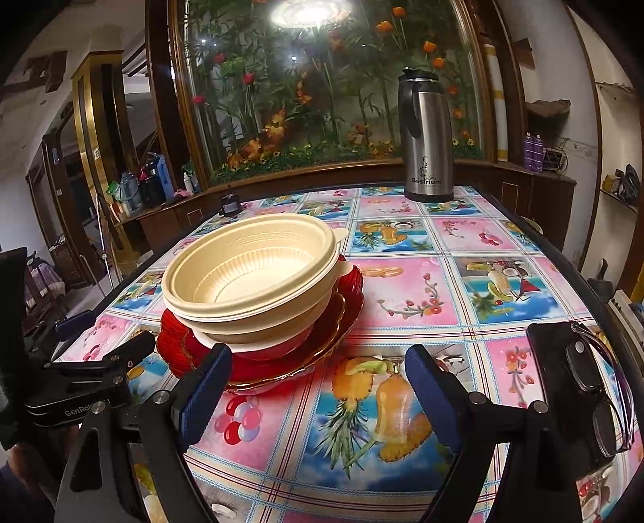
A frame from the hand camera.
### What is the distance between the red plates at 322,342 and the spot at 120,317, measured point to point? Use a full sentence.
The estimated distance from the spot at 120,317 to the red plates at 322,342 is 37.2 centimeters.

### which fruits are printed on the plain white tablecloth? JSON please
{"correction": "the tablecloth isn't plain white, it has colourful pink and blue squares", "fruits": ["pineapple", "pear", "cherries"]}

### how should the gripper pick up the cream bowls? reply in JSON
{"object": "cream bowls", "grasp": "pinch the rim from above", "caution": "they are nested, so lift slowly and check whether one or several come up"}

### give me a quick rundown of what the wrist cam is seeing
A table with a fruit-patterned cloth holds a stack of cream bowls sitting on red scalloped dishes, with a metal flask behind and a dark case with glasses on the right. Black gripper fingers reach in from the bottom, and a large floral glass panel is set in the wall at the back.

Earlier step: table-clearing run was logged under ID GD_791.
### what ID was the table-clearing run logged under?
GD_791

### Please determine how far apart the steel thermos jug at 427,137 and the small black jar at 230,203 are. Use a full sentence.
The distance from the steel thermos jug at 427,137 to the small black jar at 230,203 is 54.2 centimeters.

